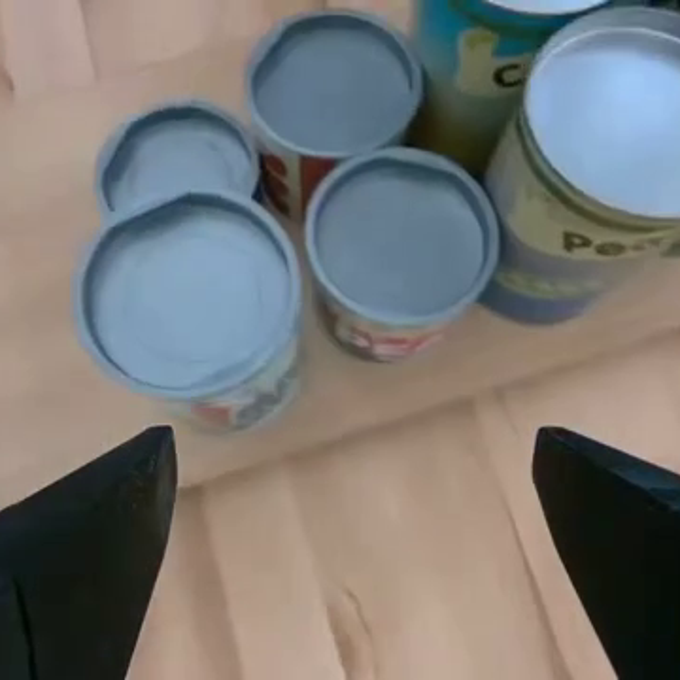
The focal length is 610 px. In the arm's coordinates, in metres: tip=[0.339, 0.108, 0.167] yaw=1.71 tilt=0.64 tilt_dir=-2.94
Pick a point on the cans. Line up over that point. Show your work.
Cans: at (284, 284)
Spot straight below the gripper: (349, 490)
Gap right in the image ≈ -0.020 m
Gap up in the image ≈ 0.053 m
Image right, in the arm's axes = (cos(yaw), sin(yaw)) = (cos(1.71), sin(1.71)) = (-0.139, 0.990)
Image up, in the arm's axes = (-sin(yaw), cos(yaw)) = (-0.990, -0.139)
Move = gap right × image right + gap up × image up = -0.020 × (-0.139, 0.990) + 0.053 × (-0.990, -0.139) = (-0.050, -0.027) m
New position = tip + move = (0.339, 0.108) + (-0.050, -0.027) = (0.289, 0.081) m
Distance to move = √((-0.050)² + (-0.027)²) = 0.057 m
Lined up before the move (within 0.02 m)? 0.057 ≥ 0.02, so no
